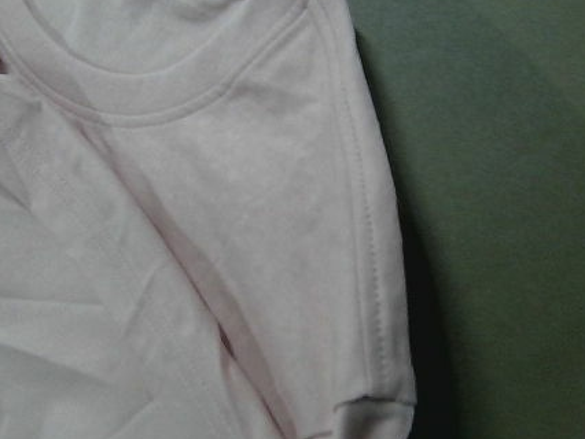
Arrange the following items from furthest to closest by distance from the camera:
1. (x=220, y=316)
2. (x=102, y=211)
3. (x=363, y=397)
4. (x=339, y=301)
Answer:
(x=102, y=211) → (x=220, y=316) → (x=339, y=301) → (x=363, y=397)

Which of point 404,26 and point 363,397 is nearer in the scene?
point 363,397

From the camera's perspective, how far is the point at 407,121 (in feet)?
0.695

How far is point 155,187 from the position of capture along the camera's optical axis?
0.234 metres

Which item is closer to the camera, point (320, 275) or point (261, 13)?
point (320, 275)

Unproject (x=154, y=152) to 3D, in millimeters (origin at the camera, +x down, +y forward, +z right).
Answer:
(-25, 237, -52)

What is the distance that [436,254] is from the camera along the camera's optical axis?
0.205 meters

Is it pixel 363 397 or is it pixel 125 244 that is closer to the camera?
pixel 363 397

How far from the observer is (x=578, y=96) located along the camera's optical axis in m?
0.197

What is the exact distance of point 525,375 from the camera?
195 mm

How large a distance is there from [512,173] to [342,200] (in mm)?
54

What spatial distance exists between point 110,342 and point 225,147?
8.2 cm

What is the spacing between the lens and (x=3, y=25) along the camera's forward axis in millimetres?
263

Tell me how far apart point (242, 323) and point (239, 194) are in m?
0.045

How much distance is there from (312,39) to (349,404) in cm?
12.4

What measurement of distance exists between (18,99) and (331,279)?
14.9 cm

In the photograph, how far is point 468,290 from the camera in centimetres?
20.2

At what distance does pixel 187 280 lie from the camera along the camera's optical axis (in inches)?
8.57

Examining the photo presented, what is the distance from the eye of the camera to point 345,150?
207mm

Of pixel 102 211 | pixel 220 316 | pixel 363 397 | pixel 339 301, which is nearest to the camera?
pixel 363 397

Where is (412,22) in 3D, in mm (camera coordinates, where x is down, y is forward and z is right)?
(-65, 214, 40)

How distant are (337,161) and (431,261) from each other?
4.5 cm

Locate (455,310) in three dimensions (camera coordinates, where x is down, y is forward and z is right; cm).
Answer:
(2.9, 20.2, 5.2)
